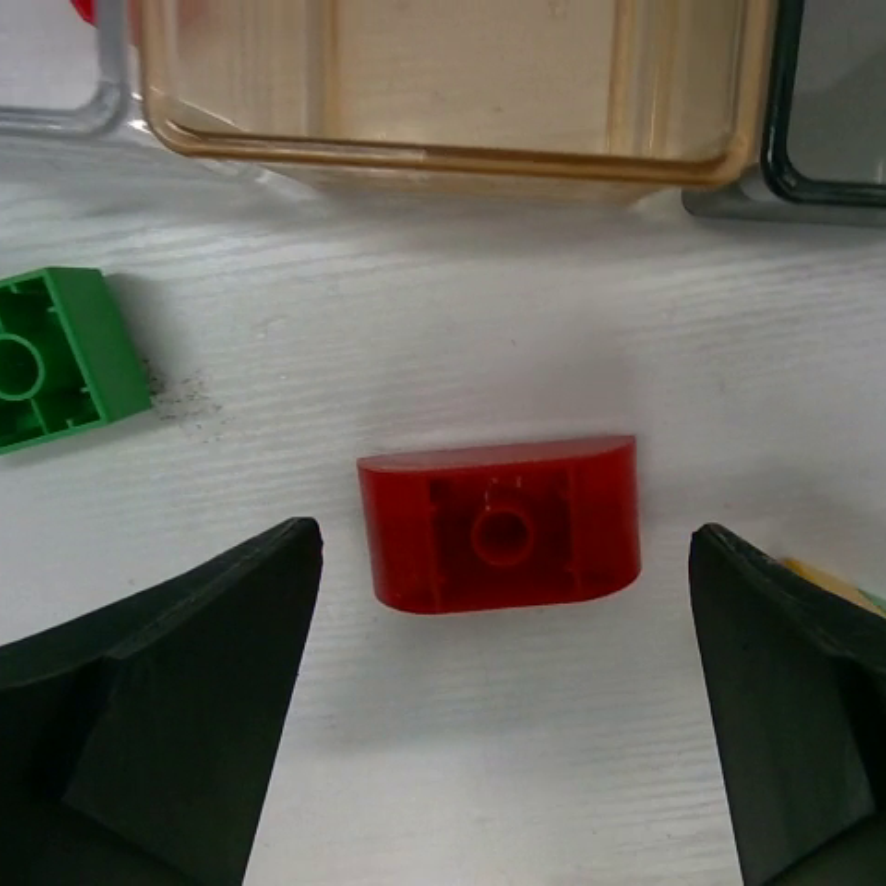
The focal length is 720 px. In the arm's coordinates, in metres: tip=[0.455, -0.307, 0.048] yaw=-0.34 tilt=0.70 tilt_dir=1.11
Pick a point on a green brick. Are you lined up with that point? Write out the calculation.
Green brick: pixel (43, 368)
Spot straight below the gripper: (499, 534)
Offset right in the picture ~ -0.087 m
Offset up in the picture ~ 0.035 m
Picture right, in the arm's axes = (cos(yaw), sin(yaw)) = (cos(-0.34), sin(-0.34)) = (0.943, -0.333)
Picture up, in the arm's axes = (-sin(yaw), cos(yaw)) = (0.333, 0.943)
Move = offset right * picture right + offset up * picture up = -0.087 * (0.943, -0.333) + 0.035 * (0.333, 0.943) = (-0.070, 0.062) m
New position = tip + move = (0.455, -0.307) + (-0.070, 0.062) = (0.385, -0.245) m
Distance to move = sqrt((-0.070)**2 + 0.062**2) = 0.094 m
Lined up (within 0.02 m)? 0.094 >= 0.02, so no
